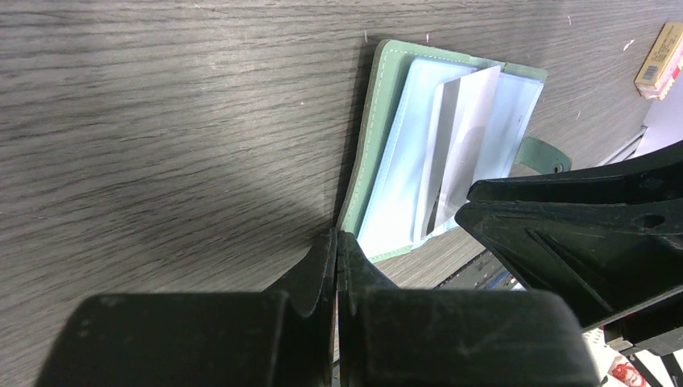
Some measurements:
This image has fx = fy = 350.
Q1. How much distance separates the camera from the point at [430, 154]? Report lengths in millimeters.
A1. 167 mm.

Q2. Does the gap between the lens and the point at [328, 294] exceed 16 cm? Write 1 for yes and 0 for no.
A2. 0

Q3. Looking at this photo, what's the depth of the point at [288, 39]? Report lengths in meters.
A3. 0.102 m.

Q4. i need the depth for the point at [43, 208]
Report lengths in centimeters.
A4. 8.0 cm.

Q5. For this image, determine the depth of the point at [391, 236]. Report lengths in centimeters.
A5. 17.8 cm.

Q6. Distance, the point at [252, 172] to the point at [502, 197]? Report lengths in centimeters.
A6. 15.0 cm.

